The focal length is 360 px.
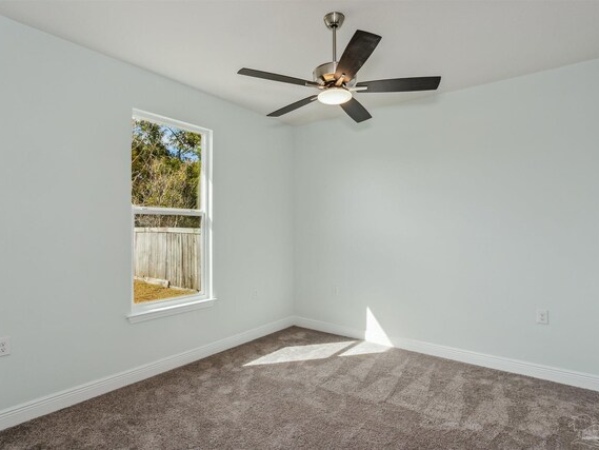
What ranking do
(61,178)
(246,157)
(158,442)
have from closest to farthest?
(158,442) → (61,178) → (246,157)

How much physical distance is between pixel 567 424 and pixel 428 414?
869 millimetres

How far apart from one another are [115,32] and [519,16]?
263 centimetres

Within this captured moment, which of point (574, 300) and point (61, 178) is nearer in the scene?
point (61, 178)

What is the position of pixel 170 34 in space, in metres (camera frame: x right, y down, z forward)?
(-0.89, -1.31, 2.42)

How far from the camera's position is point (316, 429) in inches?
89.1

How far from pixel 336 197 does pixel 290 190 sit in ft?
2.18

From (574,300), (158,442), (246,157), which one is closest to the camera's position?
(158,442)

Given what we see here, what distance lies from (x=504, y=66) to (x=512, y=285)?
1848mm

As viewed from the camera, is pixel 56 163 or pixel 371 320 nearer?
pixel 56 163

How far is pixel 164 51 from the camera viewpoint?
2.65 meters

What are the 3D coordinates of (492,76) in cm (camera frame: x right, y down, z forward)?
(167, -129, 314)

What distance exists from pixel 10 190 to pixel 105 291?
952 millimetres

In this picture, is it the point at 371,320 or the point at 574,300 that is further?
the point at 371,320

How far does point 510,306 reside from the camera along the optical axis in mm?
3203

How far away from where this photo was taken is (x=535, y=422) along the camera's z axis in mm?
2380

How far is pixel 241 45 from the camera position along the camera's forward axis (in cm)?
256

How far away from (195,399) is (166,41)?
102 inches

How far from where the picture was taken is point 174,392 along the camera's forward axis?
107 inches

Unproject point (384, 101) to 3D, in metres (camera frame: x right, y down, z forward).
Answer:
(0.89, -1.29, 3.75)

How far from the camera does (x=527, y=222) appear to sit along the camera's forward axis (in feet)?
10.2

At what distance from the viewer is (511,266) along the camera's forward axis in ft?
10.5

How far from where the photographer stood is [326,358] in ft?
11.3
